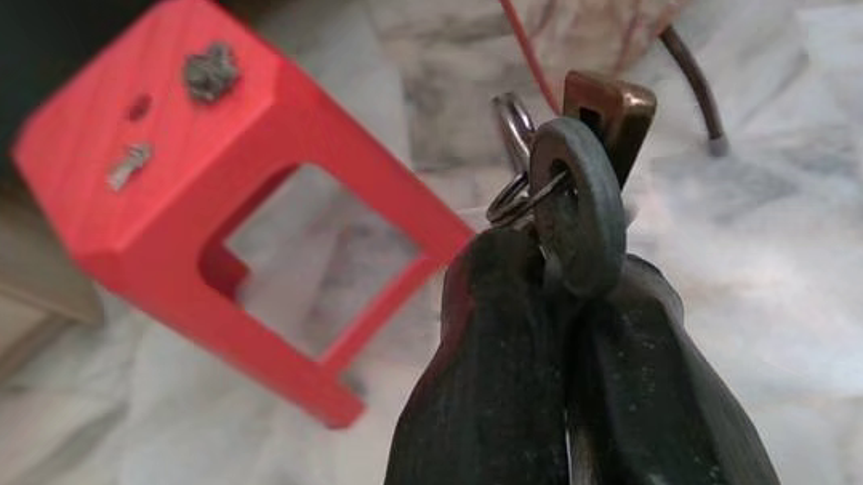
Would the red plastic stool go between two walls 60 cm apart? (Y/N)
Y
Looking at this picture, how long is the red plastic stool? Roughly is fine.
44 cm
How much distance separates the camera from the red plastic stool? Roughly is fine.
57 cm
